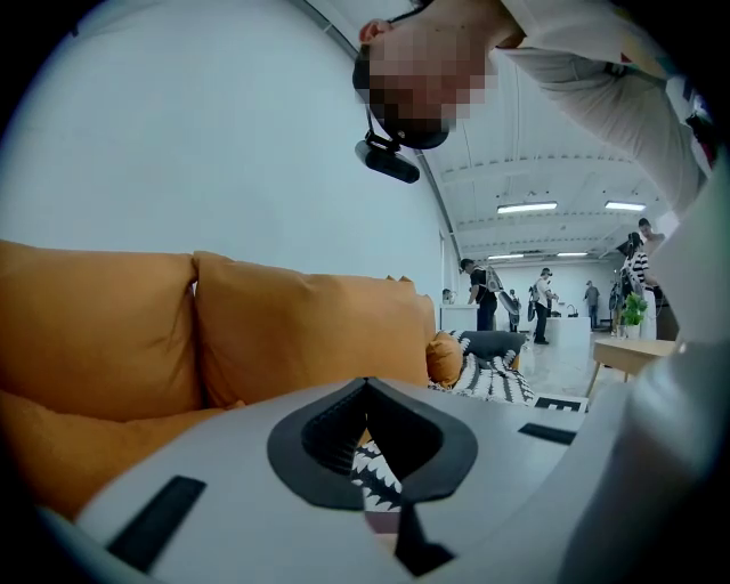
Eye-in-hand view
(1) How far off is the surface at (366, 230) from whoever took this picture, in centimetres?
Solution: Relative to the camera, the surface at (366, 230) sits at a depth of 82 centimetres.
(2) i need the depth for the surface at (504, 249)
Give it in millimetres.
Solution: The surface at (504, 249) is at a depth of 4151 millimetres.
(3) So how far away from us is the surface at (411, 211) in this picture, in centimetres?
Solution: Along the camera's viewing axis, the surface at (411, 211) is 146 centimetres out.
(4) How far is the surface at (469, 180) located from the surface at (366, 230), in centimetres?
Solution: Measured in 3D, the distance from the surface at (469, 180) to the surface at (366, 230) is 226 centimetres.
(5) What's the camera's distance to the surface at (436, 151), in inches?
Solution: The distance from the camera to the surface at (436, 151) is 71 inches.
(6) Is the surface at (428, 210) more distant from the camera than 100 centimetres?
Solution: Yes.
